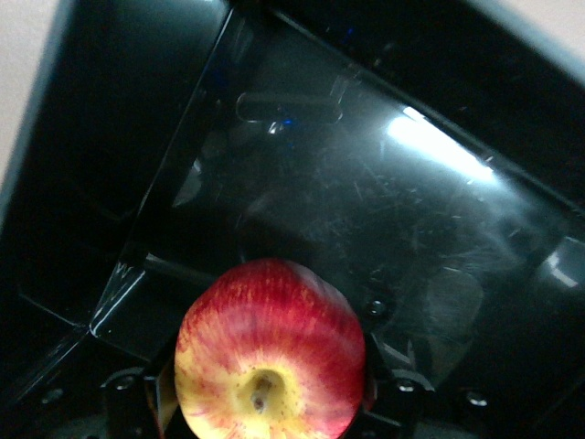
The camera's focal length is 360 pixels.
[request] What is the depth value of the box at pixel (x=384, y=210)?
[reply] 19.7 centimetres
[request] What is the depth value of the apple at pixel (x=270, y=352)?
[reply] 11.8 centimetres
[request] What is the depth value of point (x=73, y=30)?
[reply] 8.4 centimetres
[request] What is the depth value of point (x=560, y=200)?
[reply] 19.5 centimetres
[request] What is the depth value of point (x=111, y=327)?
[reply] 22.2 centimetres
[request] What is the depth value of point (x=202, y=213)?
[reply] 19.6 centimetres
